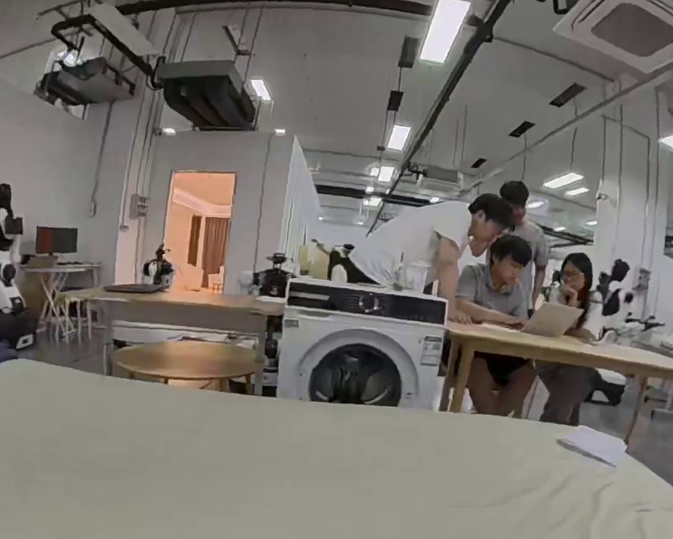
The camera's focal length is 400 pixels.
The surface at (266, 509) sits 0.44m from the camera.
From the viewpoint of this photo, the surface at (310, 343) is 1.40m away.
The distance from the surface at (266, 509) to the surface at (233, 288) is 6.09m.
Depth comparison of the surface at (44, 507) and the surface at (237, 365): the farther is the surface at (237, 365).
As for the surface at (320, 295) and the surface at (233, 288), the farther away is the surface at (233, 288).
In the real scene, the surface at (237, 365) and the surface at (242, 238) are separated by 4.82m, point to point.
